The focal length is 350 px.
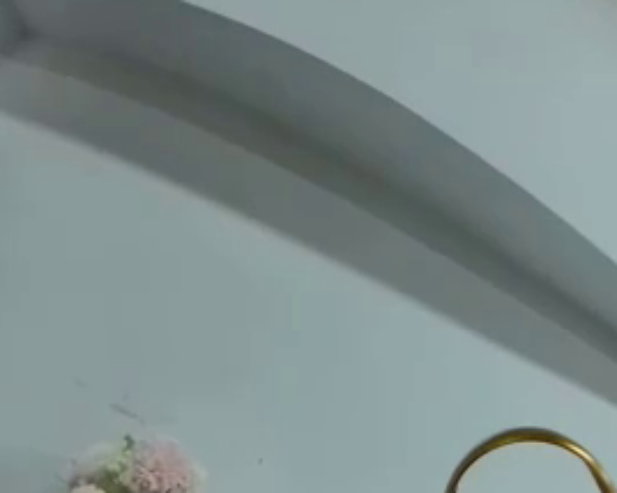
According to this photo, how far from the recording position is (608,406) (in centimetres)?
46.3

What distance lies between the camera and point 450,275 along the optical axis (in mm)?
531

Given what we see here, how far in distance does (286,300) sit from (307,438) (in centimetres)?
18.3

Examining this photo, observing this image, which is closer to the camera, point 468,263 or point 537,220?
point 537,220

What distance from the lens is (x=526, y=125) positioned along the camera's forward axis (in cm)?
45.9

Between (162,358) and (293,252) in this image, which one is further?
(293,252)

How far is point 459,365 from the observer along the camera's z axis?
47.3 cm

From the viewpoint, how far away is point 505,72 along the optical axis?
49.5 centimetres

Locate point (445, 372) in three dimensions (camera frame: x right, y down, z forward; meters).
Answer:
(0.194, 0.182, 0.466)

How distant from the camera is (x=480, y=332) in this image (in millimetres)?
498

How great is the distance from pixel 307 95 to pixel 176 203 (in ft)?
0.724

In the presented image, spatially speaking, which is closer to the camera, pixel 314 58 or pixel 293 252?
pixel 314 58

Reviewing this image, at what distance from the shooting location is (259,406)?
0.430 metres

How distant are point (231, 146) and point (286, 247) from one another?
180mm

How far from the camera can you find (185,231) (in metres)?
0.513

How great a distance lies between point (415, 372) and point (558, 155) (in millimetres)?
399

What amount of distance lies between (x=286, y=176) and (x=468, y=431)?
0.473 m

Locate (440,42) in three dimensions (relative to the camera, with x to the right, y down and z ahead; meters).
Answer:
(0.161, -0.309, 0.490)

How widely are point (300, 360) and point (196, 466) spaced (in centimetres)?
18.5

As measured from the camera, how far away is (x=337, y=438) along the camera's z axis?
0.418 m

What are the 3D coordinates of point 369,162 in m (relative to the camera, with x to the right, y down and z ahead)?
(0.085, -0.128, 0.550)
